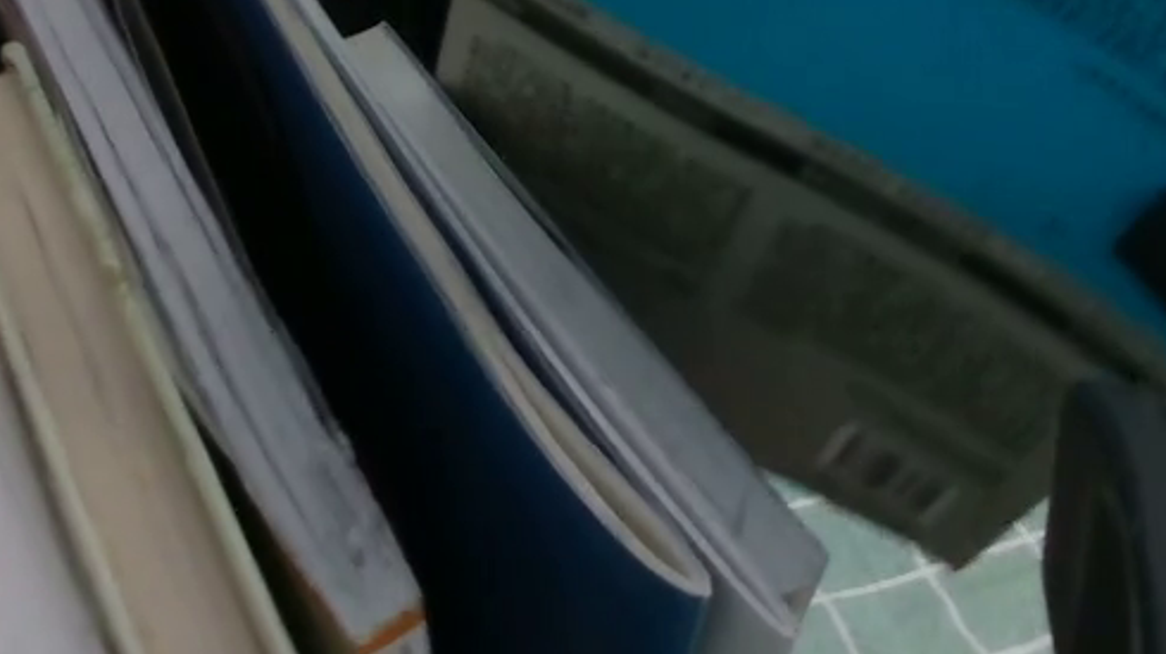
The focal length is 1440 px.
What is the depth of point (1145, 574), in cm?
8.7
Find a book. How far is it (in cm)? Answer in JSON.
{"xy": [265, 412], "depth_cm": 27.0}
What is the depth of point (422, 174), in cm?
28.9
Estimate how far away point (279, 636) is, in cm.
24.1
